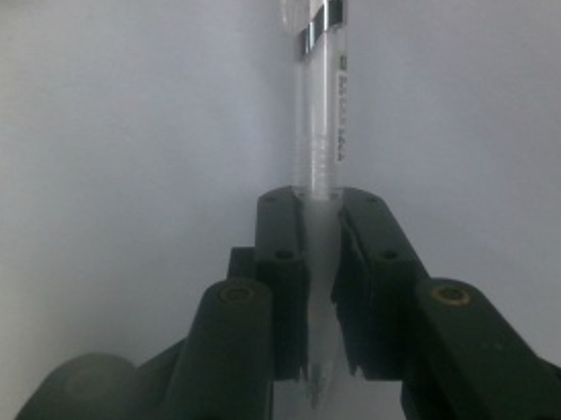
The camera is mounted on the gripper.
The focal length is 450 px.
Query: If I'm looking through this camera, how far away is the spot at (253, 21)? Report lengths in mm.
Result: ~122 millimetres.
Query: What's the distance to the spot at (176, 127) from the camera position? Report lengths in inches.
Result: ~4.7 inches.
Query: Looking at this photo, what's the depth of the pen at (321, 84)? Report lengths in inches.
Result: ~3.7 inches.
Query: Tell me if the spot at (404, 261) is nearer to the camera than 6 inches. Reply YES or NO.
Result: YES.
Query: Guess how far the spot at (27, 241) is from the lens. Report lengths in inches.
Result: ~4.6 inches.
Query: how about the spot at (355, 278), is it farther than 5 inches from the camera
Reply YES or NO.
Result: NO.
